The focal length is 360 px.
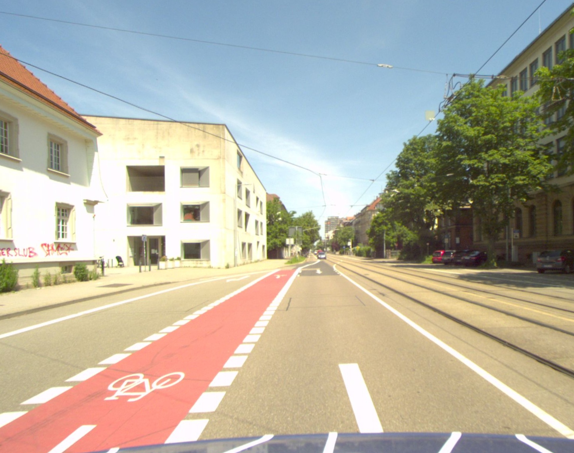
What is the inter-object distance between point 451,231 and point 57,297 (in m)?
49.3

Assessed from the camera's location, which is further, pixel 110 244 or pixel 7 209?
pixel 110 244

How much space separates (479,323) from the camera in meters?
7.31

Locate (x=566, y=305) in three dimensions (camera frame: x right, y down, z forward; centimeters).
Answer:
(792, 223, 923)

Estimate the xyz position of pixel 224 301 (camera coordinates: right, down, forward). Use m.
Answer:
(-2.05, 2.61, 12.87)

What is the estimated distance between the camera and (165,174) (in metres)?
36.2

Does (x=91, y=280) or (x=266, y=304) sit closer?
(x=266, y=304)

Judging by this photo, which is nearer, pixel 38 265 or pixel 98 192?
pixel 38 265

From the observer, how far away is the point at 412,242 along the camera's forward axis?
52547 millimetres

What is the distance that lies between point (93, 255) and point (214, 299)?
11043 millimetres

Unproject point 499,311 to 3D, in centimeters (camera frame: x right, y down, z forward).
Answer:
(553, 218, 867)

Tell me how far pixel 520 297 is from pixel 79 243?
803 inches

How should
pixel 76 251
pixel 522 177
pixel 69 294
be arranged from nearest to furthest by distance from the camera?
pixel 69 294, pixel 76 251, pixel 522 177

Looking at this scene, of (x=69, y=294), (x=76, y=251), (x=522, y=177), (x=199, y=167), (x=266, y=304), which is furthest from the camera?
(x=199, y=167)

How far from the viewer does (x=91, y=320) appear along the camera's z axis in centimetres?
1030

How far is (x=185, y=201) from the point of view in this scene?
35.9 metres

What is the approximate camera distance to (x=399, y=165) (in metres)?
43.8

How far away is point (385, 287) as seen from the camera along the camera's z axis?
1507cm

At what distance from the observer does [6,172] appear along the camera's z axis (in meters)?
16.0

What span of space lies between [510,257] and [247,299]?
3121 cm

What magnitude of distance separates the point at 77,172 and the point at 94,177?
0.93 meters

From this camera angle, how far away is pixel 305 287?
16.6 m

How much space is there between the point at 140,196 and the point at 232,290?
23.6m
